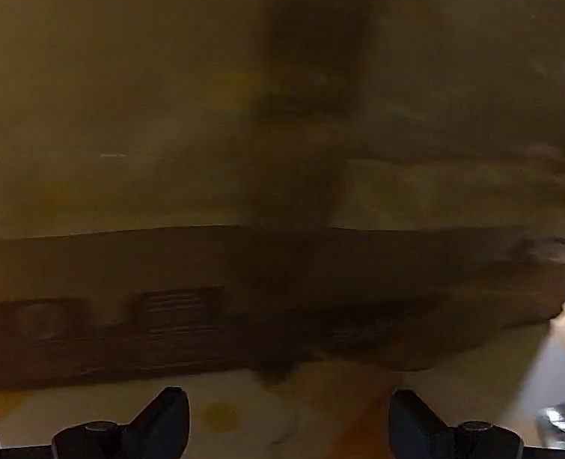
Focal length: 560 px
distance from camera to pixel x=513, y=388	23.2 centimetres
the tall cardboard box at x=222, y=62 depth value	12.0 centimetres
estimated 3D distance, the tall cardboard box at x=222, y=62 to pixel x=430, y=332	15.4 centimetres
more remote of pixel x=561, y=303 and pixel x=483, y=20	Pixel x=561, y=303
